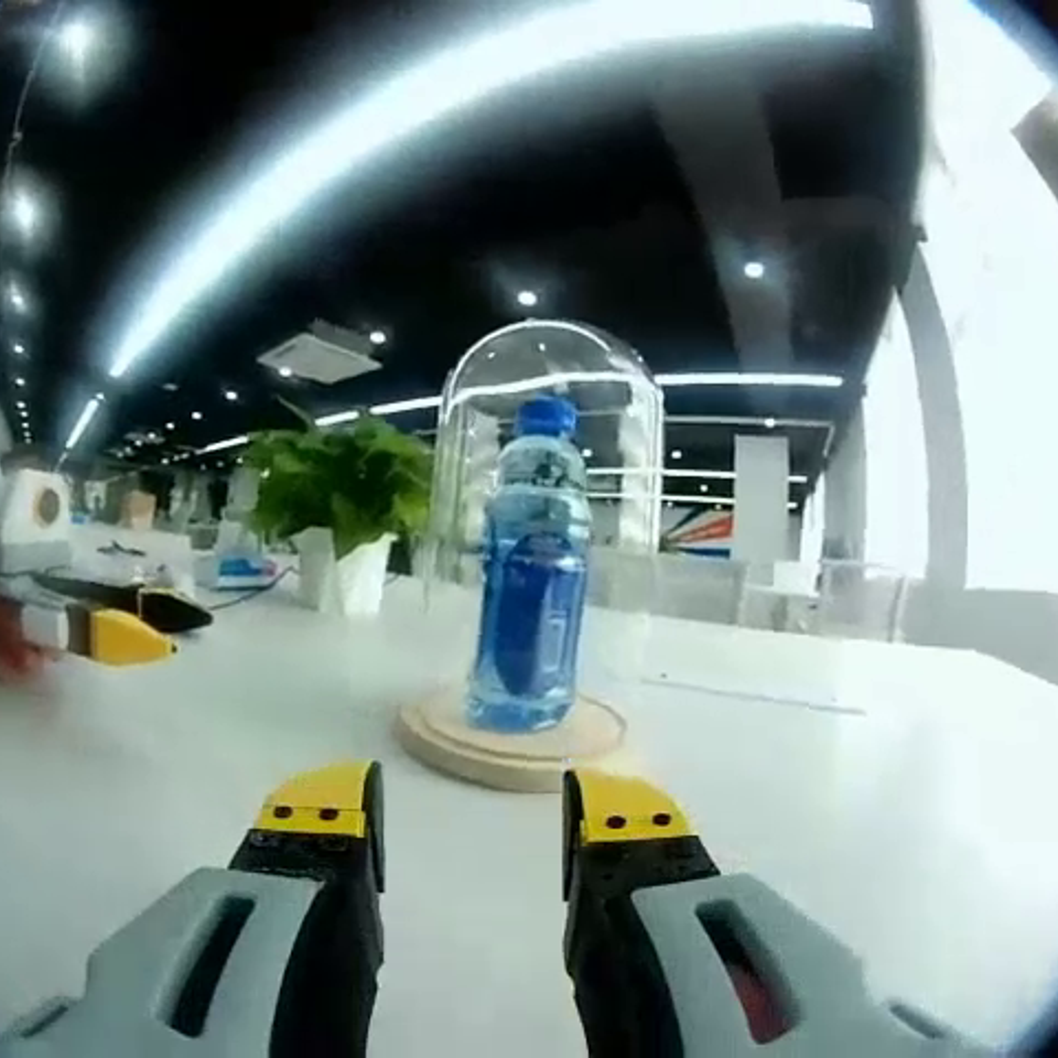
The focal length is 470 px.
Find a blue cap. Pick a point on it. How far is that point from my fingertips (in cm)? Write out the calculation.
Where the fingertips would meet: pixel (514, 733), depth: about 12.8 cm
Blue cap: pixel (547, 417), depth: about 28.7 cm
Forward = object depth - fingertip depth = 28.7 - 12.8 = 15.9 cm
Right of the fingertips: about 3.5 cm
Down from the fingertips: about -13.5 cm
Distance = sqrt(forward^2 + right^2 + down^2) = sqrt(15.9^2 + 3.5^2 + (-13.5)^2) = 21.1 cm
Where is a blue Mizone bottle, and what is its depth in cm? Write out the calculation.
Position in the image: (536, 512)
Opposite edges: (486, 559), (585, 570)
Size in pixels = sqrt((585 - 486)^2 + (570 - 559)^2) = 100 px
Real size: about 6.1 cm
Depth = focal length * real size / size in pixels = 470 * 6.1 / 100 = 28.7 cm
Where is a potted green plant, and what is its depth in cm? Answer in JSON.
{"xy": [347, 490], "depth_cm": 63.4}
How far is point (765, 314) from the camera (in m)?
2.649
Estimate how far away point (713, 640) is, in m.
0.759
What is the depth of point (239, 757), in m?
0.209
